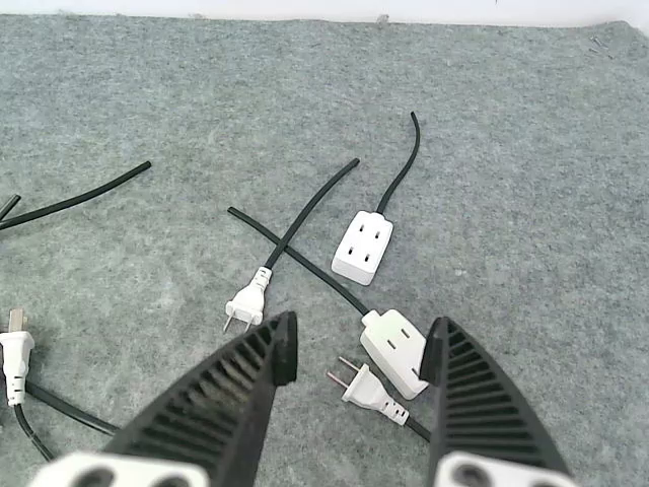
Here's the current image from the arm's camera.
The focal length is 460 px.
<question>Which sits closer to the camera, the loose two-prong plug or the corded socket @ (363,247), in this frame?</question>
<answer>The loose two-prong plug.</answer>
<question>Can you estimate how wide the corded socket @ (363,247) actually is in cm?</question>
<answer>3.0 centimeters.</answer>
<question>Need to know how long the corded socket @ (363,247) is before moving on. Answer in cm.</question>
<answer>5.2 centimeters.</answer>
